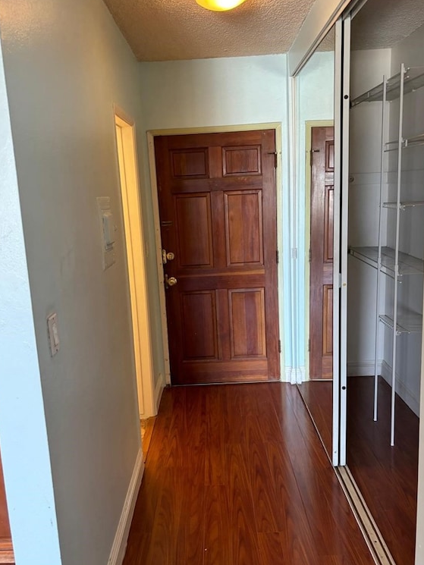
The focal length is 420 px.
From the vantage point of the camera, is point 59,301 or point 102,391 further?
point 102,391

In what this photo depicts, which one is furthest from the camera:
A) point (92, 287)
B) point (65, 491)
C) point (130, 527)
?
point (130, 527)

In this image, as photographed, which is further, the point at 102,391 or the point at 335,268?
the point at 335,268

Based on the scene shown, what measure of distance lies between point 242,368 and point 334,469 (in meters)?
1.26

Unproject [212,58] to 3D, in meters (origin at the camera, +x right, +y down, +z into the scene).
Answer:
(0.01, -1.60, 2.96)

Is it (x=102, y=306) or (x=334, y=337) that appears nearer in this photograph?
(x=102, y=306)

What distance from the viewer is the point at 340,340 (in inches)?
85.2

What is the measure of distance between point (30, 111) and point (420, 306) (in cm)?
244

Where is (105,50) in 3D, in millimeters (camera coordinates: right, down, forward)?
(-514, -1123, 2011)

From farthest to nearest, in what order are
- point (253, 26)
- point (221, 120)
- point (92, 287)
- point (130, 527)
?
point (221, 120)
point (253, 26)
point (130, 527)
point (92, 287)

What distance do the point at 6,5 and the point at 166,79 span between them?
7.26 feet

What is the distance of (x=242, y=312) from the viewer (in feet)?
11.0

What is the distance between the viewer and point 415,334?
2.65 metres

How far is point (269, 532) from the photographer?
6.28ft

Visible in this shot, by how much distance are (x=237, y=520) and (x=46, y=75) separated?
1.99 meters

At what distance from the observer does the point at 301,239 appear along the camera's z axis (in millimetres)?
3146

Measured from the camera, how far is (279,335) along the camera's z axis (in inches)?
133

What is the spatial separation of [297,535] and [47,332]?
4.90 ft

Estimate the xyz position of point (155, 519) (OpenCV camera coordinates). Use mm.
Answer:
(-275, 1142, 2037)

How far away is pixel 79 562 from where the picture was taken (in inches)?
52.0

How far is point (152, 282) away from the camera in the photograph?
3197 millimetres

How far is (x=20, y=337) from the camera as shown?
41.8 inches

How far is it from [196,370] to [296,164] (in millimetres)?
1798
